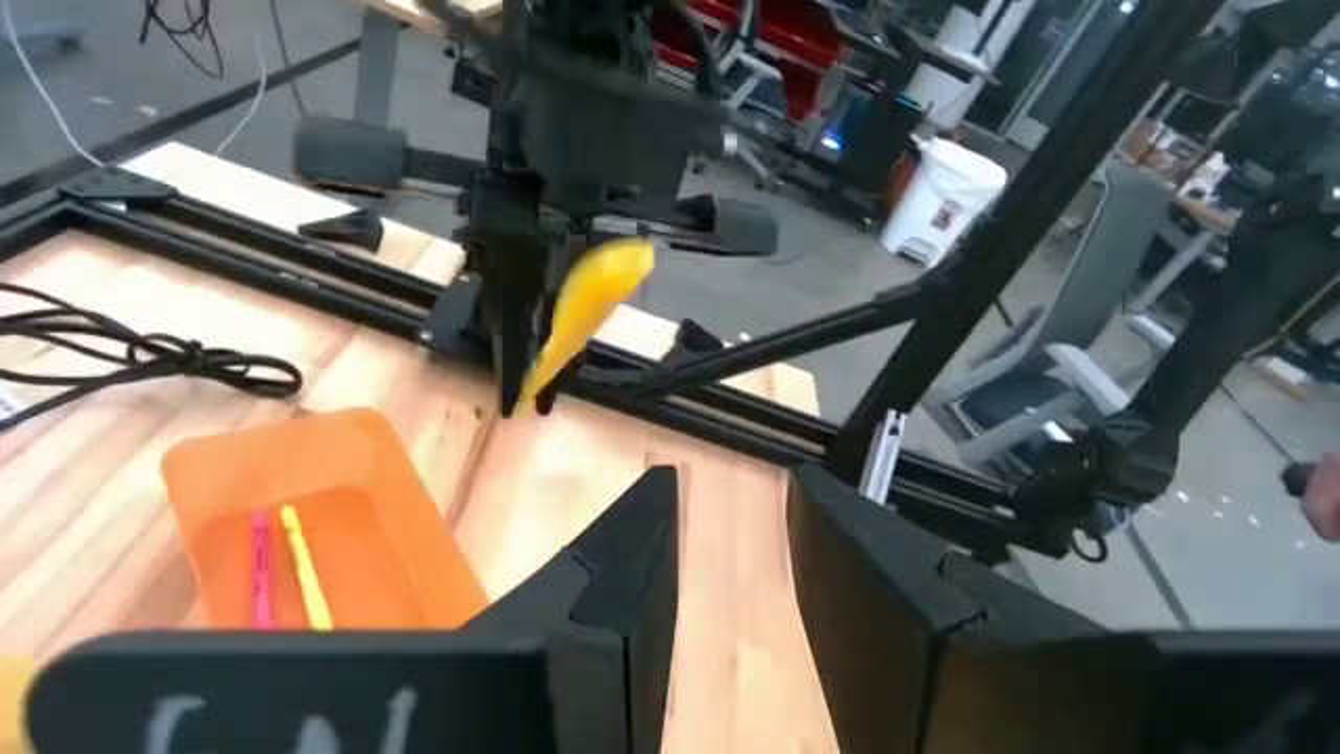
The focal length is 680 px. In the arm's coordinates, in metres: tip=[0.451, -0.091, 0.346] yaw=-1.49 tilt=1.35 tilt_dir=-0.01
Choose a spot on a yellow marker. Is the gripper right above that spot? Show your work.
Yellow marker: pixel (583, 311)
Where the gripper would land: below the picture
Gap right in the picture ≈ -0.026 m
Gap up in the picture ≈ 0.156 m
Picture right, in the arm's axes = (cos(yaw), sin(yaw)) = (cos(-1.49), sin(-1.49)) = (0.081, -0.997)
Picture up, in the arm's axes = (-sin(yaw), cos(yaw)) = (0.997, 0.081)
Move = gap right × picture right + gap up × picture up = -0.026 × (0.081, -0.997) + 0.156 × (0.997, 0.081) = (0.153, 0.039) m
Goal = tip + move = (0.451, -0.091) + (0.153, 0.039) = (0.604, -0.052) m
Length of the move = √(0.153² + 0.039²) = 0.158 m
Lined up (within 0.02 m)? 0.158 ≥ 0.02, so no
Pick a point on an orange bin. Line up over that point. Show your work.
Orange bin: pixel (398, 514)
Where the gripper would land: below the picture
Gap right in the picture ≈ -0.089 m
Gap up in the picture ≈ 0.254 m
Picture right, in the arm's axes = (cos(yaw), sin(yaw)) = (cos(-1.49), sin(-1.49)) = (0.081, -0.997)
Picture up, in the arm's axes = (-sin(yaw), cos(yaw)) = (0.997, 0.081)
Move = gap right × picture right + gap up × picture up = -0.089 × (0.081, -0.997) + 0.254 × (0.997, 0.081) = (0.246, 0.109) m
Goal = tip + move = (0.451, -0.091) + (0.246, 0.109) = (0.697, 0.018) m
Length of the move = √(0.246² + 0.109²) = 0.269 m
Already lined up (within 0.02 m)? 0.269 ≥ 0.02, so no
